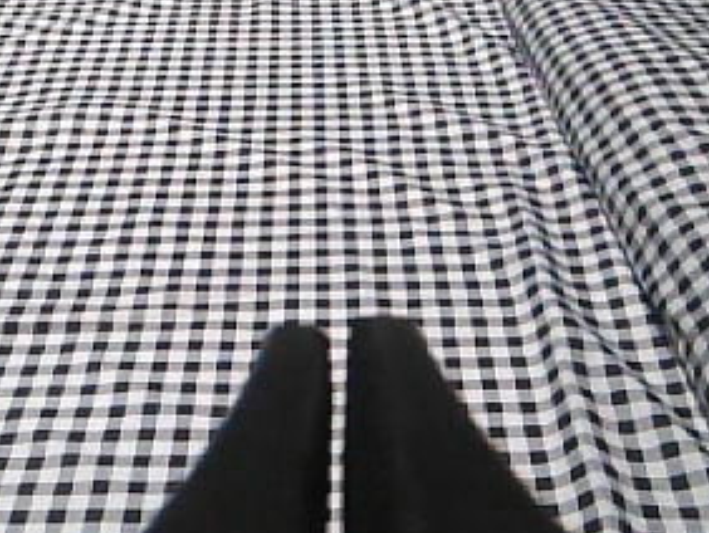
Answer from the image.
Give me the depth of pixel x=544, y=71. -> Close to 110.0 cm.
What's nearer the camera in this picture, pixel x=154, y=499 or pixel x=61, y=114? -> Pixel x=154, y=499.
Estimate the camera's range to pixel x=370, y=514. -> It's roughly 11.1 cm from the lens.
